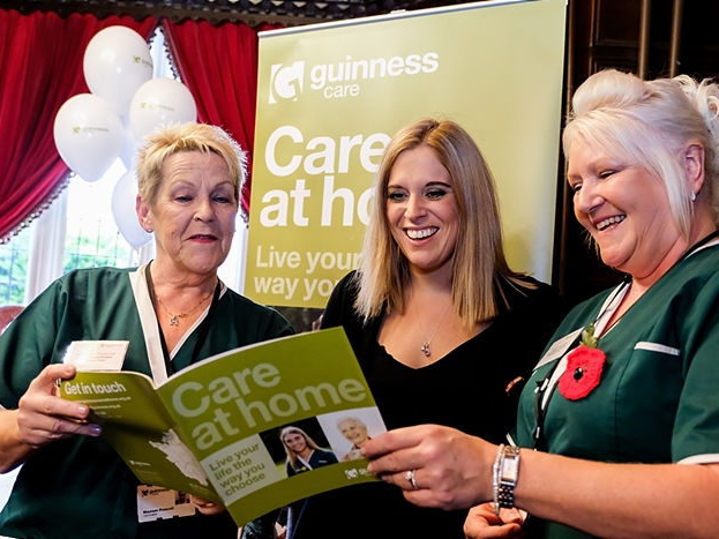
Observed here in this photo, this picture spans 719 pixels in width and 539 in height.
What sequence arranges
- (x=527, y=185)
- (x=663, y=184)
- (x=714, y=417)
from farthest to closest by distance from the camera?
(x=527, y=185) → (x=663, y=184) → (x=714, y=417)

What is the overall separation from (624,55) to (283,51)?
4.51 ft

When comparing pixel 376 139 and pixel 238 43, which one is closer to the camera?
pixel 376 139

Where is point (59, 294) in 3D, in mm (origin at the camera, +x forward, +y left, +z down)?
(1567, 675, 57)

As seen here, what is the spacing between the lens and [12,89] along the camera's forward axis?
5.16 meters

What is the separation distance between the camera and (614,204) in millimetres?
1164

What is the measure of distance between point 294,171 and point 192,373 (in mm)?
1729

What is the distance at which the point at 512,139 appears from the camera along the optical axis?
2.25m

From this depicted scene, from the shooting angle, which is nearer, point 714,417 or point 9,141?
point 714,417

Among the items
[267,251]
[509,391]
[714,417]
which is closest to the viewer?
[714,417]

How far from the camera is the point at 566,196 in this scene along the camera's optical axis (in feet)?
9.48

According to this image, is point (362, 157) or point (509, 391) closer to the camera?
point (509, 391)

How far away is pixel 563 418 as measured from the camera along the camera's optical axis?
1147 mm

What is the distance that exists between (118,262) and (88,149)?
4.24 ft

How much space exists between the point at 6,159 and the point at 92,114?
1254mm

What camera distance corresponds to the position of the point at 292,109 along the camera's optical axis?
2636mm

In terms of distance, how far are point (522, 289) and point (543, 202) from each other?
562 millimetres

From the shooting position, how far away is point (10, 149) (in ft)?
17.0

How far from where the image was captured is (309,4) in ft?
17.1

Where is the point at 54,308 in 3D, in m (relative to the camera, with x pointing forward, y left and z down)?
(1.56, 0.68, 0.09)

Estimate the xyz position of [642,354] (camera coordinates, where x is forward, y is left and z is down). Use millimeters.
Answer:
(1035, -427, 129)

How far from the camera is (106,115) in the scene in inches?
173

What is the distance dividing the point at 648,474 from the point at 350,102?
6.20 feet
